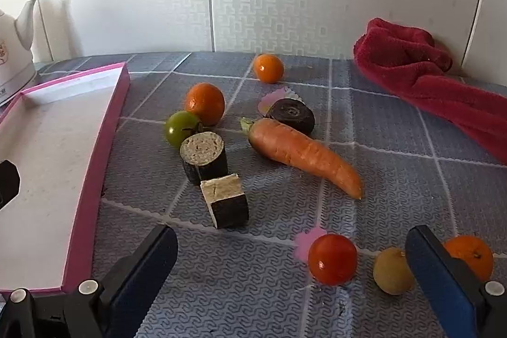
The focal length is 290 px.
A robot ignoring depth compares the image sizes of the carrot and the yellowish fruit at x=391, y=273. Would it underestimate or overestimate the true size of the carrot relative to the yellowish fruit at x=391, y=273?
underestimate
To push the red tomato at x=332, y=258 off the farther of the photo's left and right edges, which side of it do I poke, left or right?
right
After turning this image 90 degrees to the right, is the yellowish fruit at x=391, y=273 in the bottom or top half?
bottom
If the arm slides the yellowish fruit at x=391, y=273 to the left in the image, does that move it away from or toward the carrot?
toward
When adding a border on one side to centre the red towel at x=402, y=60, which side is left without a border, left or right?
left
